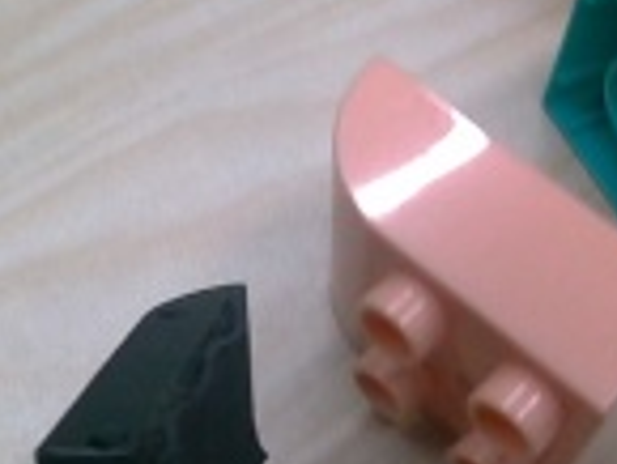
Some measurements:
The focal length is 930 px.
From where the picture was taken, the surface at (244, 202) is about 141 millimetres away.
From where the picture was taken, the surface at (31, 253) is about 137 millimetres away.
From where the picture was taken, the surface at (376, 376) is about 111 millimetres away.
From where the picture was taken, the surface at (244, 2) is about 164 millimetres away.
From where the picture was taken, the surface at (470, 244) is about 100 millimetres away.
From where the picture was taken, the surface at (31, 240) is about 138 millimetres away.
